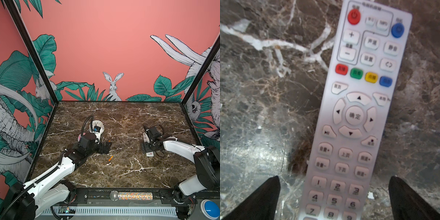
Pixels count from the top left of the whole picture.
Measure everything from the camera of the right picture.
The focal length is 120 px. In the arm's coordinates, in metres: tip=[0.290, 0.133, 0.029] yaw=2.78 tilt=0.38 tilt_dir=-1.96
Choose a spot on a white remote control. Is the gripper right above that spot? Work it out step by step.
White remote control: pixel (357, 114)
Going straight down, the gripper lands at: (332, 184)
Gap right in the image ≈ 0.019 m
Gap up in the image ≈ 0.050 m
Image right, in the arm's axes = (cos(yaw), sin(yaw)) = (cos(2.78), sin(2.78)) = (-0.935, 0.354)
Image up, in the arm's axes = (-sin(yaw), cos(yaw)) = (-0.354, -0.935)
Move = gap right * image right + gap up * image up = 0.019 * (-0.935, 0.354) + 0.050 * (-0.354, -0.935) = (-0.035, -0.040) m
Target = tip + move = (0.290, 0.133) + (-0.035, -0.040) = (0.255, 0.093) m
Length of the move = sqrt((-0.035)^2 + (-0.040)^2) = 0.053 m
Lined up (within 0.02 m)? 0.053 >= 0.02, so no
